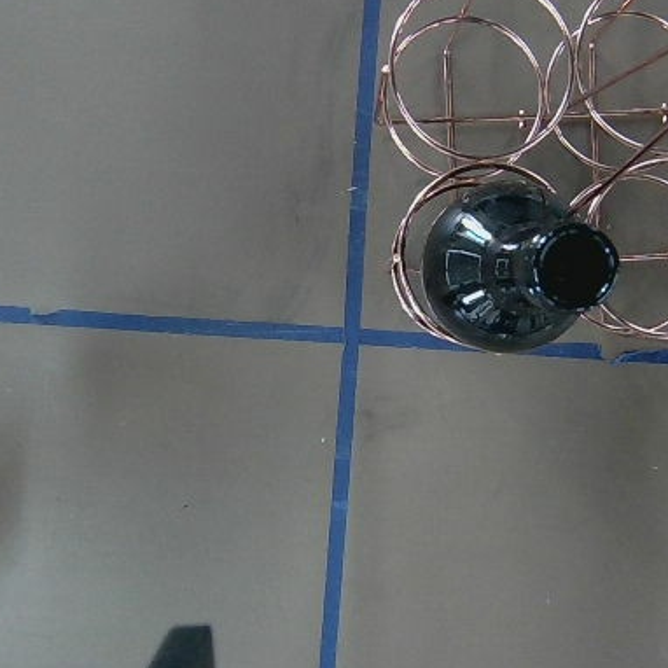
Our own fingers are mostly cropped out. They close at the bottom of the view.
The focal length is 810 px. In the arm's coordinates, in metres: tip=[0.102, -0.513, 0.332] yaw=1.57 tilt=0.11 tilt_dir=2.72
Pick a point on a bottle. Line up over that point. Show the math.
Bottle: at (499, 242)
Going straight down, the gripper lands at: (393, 440)
Offset right in the picture: about 0.034 m
Offset up in the picture: about 0.096 m
Picture right, in the arm's axes = (cos(yaw), sin(yaw)) = (cos(1.57), sin(1.57)) = (0.001, 1.000)
Picture up, in the arm's axes = (-sin(yaw), cos(yaw)) = (-1.000, 0.001)
Move = offset right * picture right + offset up * picture up = 0.034 * (0.001, 1.000) + 0.096 * (-1.000, 0.001) = (-0.096, 0.034) m
Target = tip + move = (0.102, -0.513) + (-0.096, 0.034) = (0.006, -0.479) m
Length of the move = sqrt((-0.096)^2 + 0.034^2) = 0.102 m
Lined up before the move (within 0.02 m)? 0.102 >= 0.02, so no
